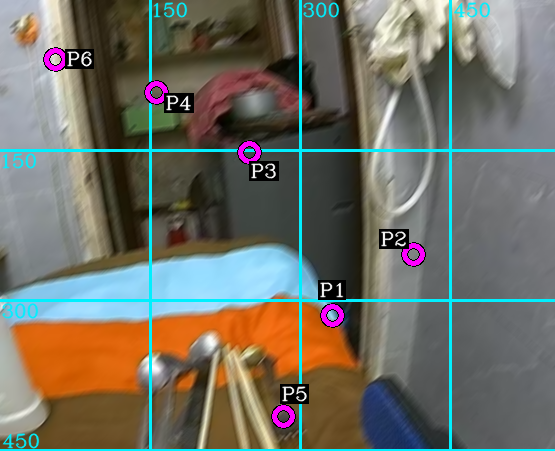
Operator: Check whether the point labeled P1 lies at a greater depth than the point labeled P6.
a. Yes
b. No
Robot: b.
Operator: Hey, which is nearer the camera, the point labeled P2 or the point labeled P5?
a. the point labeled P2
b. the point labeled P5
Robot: b.
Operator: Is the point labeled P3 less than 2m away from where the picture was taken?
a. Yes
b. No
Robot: a.
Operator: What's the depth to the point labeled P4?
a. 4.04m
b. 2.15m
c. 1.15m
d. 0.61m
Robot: b.
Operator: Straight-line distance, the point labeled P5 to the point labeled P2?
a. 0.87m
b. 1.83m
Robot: a.
